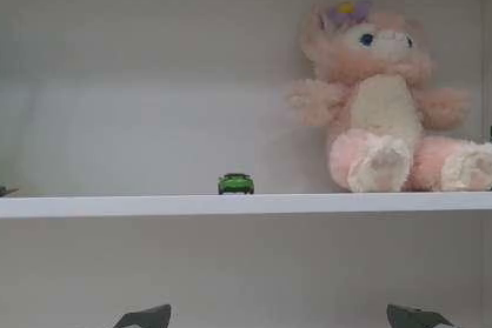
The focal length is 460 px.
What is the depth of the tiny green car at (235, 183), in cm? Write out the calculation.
True size ≈ 3.9 cm
Edges: (218, 183), (253, 183)
Apparent size = 253 - 218 = 35 px
Distance = focal length × true size / apparent size = 460 × 3.9 / 35 = 51.3 cm
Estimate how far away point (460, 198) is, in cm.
46.9
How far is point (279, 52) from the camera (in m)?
0.684
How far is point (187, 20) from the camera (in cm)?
66.8
